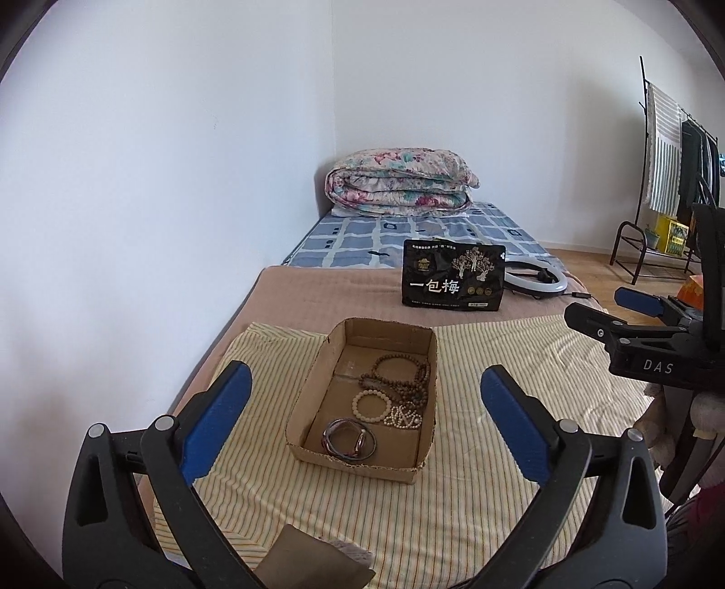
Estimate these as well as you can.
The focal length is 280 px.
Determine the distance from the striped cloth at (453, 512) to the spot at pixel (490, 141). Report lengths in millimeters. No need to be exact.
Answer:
1858 mm
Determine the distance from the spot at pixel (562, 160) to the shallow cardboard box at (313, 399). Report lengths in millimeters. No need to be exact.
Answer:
2080 mm
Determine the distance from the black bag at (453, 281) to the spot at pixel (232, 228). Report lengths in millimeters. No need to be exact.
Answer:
527 mm
